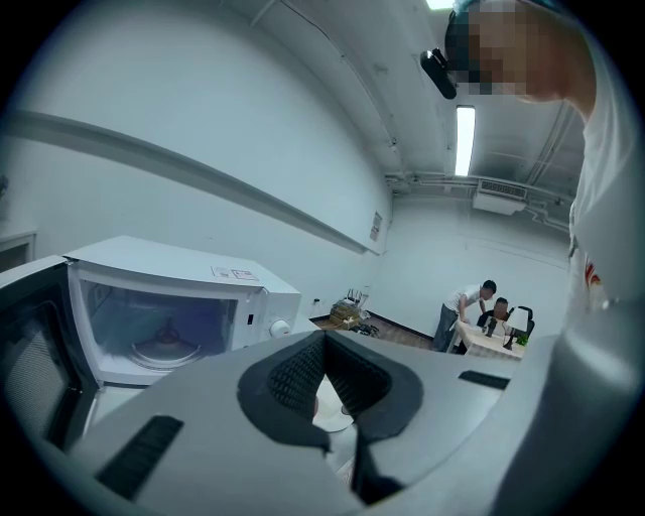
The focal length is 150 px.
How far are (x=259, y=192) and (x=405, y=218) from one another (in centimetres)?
322.5

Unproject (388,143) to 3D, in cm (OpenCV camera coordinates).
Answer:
(99.3, -172.9, 189.6)

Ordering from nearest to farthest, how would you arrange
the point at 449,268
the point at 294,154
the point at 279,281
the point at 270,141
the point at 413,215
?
the point at 279,281, the point at 270,141, the point at 294,154, the point at 449,268, the point at 413,215

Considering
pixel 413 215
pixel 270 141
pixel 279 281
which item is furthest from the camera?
pixel 413 215

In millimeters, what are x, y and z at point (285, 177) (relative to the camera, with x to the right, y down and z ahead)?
(-341, -721, 1272)

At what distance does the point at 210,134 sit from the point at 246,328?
1259mm

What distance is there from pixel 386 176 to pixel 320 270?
239.5cm

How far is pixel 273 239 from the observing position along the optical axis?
59.29 inches

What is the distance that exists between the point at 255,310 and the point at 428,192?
4022mm

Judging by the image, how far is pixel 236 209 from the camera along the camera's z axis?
1.165 metres

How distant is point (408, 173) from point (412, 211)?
0.998 metres

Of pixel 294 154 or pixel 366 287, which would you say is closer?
pixel 294 154

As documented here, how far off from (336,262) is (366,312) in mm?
1402

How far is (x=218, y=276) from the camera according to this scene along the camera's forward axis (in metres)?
0.244

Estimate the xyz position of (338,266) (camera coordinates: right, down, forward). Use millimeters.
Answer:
(243, 158, 2468)

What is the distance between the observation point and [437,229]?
2793 millimetres

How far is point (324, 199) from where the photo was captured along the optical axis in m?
1.697

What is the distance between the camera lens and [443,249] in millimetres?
2684

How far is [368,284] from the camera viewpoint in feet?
11.127

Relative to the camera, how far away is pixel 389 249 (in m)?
3.367

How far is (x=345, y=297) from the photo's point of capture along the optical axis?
2858 millimetres

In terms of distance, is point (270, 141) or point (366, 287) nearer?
point (270, 141)
